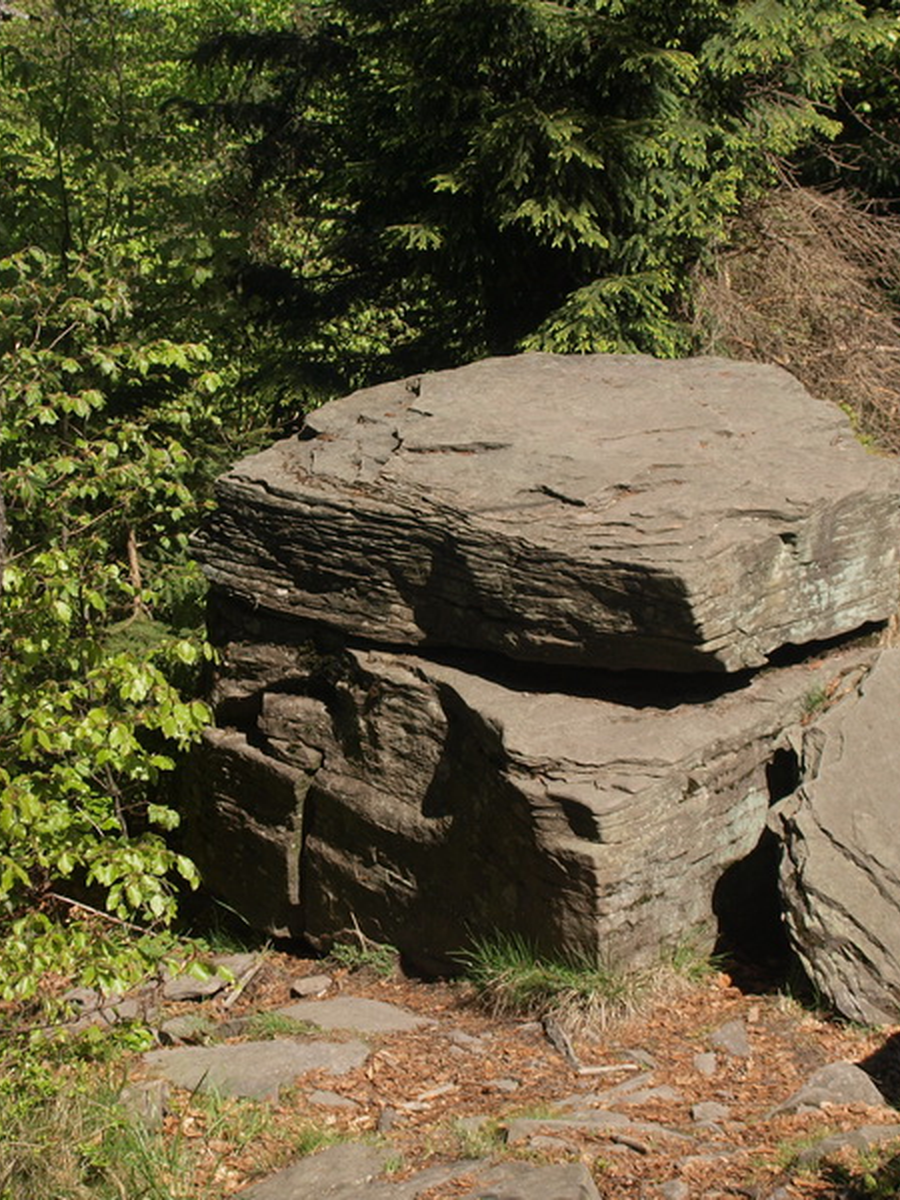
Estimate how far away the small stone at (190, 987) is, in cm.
607.8
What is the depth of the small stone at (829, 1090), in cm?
481.2
